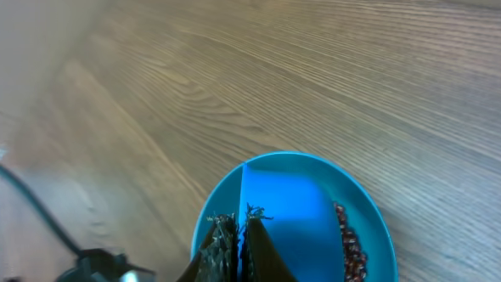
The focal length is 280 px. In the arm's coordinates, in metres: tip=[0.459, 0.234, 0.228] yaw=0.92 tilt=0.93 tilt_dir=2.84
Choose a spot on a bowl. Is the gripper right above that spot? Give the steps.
Bowl: pixel (302, 164)
Where the gripper would land: (339, 245)
Error right in the image ≈ -0.012 m
Error up in the image ≈ 0.065 m
Image right, in the arm's axes = (cos(yaw), sin(yaw)) = (cos(0.92), sin(0.92)) = (0.606, 0.796)
Image up, in the arm's axes = (-sin(yaw), cos(yaw)) = (-0.796, 0.606)
Move = error right × image right + error up × image up = -0.012 × (0.606, 0.796) + 0.065 × (-0.796, 0.606) = (-0.059, 0.030) m
Goal = tip + move = (0.459, 0.234) + (-0.059, 0.030) = (0.400, 0.264) m
Distance to move = √((-0.059)² + 0.030²) = 0.066 m
Lined up (within 0.02 m)? 0.066 ≥ 0.02, so no
